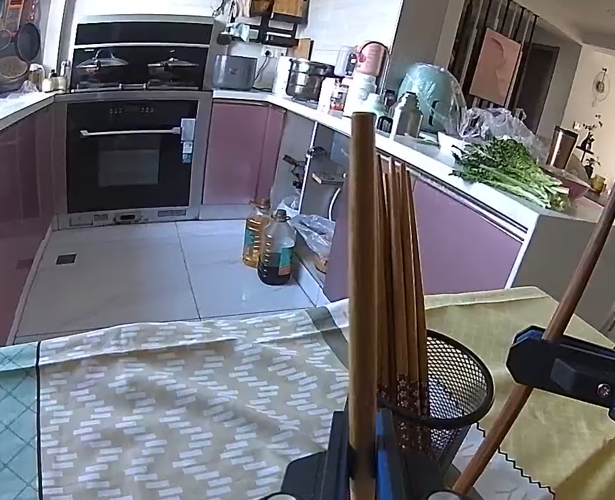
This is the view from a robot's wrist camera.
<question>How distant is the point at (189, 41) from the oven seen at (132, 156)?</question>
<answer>0.84 m.</answer>
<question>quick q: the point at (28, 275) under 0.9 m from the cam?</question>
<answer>No.</answer>
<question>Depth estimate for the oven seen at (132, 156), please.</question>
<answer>2.20 m.</answer>
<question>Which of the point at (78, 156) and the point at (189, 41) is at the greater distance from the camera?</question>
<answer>The point at (189, 41).</answer>
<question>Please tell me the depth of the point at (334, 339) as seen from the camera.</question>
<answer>0.40 m.</answer>
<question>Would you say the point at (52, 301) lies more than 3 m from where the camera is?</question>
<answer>No.</answer>
